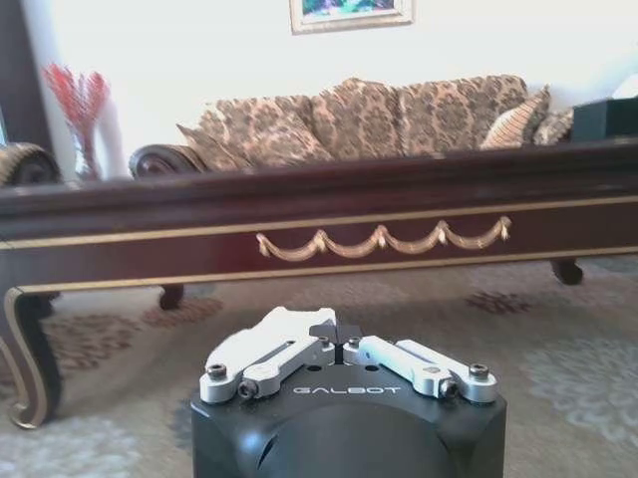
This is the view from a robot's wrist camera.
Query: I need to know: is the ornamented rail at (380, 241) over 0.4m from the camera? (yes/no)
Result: yes
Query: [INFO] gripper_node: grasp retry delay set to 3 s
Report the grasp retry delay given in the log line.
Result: The grasp retry delay is 3 s.
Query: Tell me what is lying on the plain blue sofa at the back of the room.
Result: The sofa isn't plain blue; it has a brown and beige floral pattern, and there are cushions on it.
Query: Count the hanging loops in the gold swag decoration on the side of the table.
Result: There are four loops in the gold swag decoration.
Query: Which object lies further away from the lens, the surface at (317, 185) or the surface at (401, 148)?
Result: surface at (401, 148)
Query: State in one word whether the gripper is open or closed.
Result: Closed
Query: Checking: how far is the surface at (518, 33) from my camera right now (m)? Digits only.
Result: 2.47
